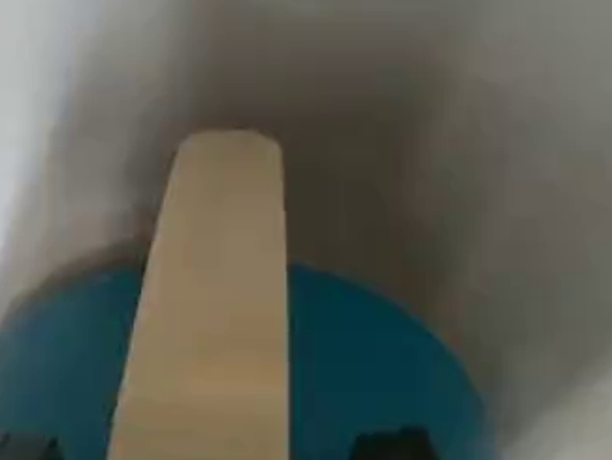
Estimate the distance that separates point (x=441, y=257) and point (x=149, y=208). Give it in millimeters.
That's roughly 109 millimeters.

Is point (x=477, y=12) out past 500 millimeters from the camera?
No

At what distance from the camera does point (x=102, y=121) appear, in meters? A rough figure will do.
I'd estimate 0.24 meters.

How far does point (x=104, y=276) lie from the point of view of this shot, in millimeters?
Its depth is about 256 millimeters.

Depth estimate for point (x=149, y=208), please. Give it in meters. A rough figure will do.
0.26 meters or so.

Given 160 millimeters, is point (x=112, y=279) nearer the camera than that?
No

